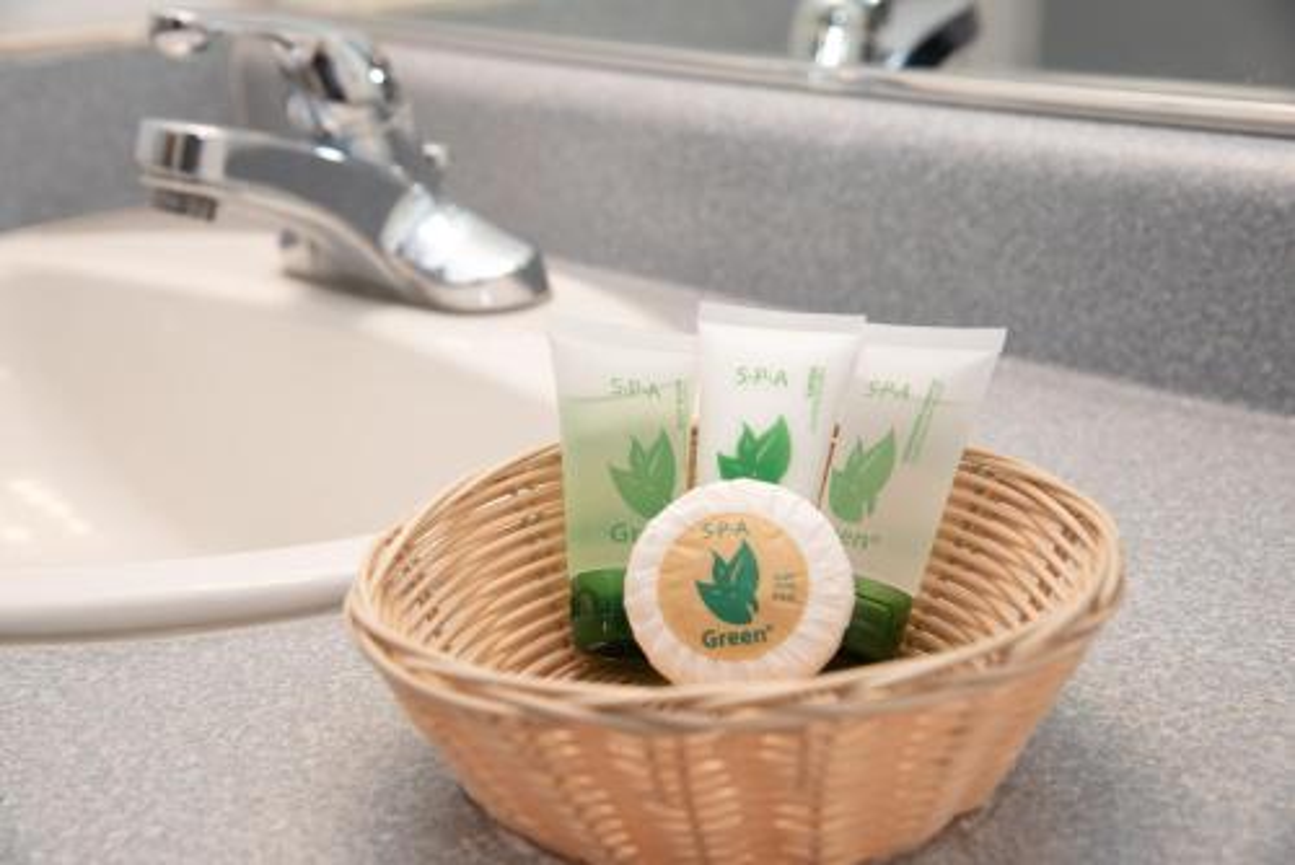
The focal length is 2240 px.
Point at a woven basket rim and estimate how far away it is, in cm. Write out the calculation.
Location: (742, 695)
Endpoints: (353, 633), (1107, 617)
Span in pixels = √((1107 − 353)² + (633 − 617)²) = 754 px
Real span ≈ 16.6 cm
Depth = focal length × real span / span in pixels = 2240 × 16.6 / 754 = 49.3 cm
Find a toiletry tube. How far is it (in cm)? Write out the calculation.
Location: (617, 457)
Endpoints: (599, 651), (630, 330)
Span in pixels = √((630 − 599)² + (651 − 330)²) = 322 px
Real span ≈ 8.5 cm
Depth = focal length × real span / span in pixels = 2240 × 8.5 / 322 = 59.1 cm
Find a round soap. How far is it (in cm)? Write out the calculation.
Location: (739, 586)
Endpoints: (625, 591), (853, 581)
Span in pixels = √((853 − 625)² + (591 − 581)²) = 228 px
Real span ≈ 5.5 cm
Depth = focal length × real span / span in pixels = 2240 × 5.5 / 228 = 54.0 cm
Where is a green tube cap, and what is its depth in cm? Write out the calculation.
Location: (602, 615)
Endpoints: (591, 571), (609, 656)
Span in pixels = √((609 − 591)² + (656 − 571)²) = 87 px
Real span ≈ 2.3 cm
Depth = focal length × real span / span in pixels = 2240 × 2.3 / 87 = 59.2 cm
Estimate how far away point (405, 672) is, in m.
0.498
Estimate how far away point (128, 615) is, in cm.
64.0
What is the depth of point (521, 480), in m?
0.608
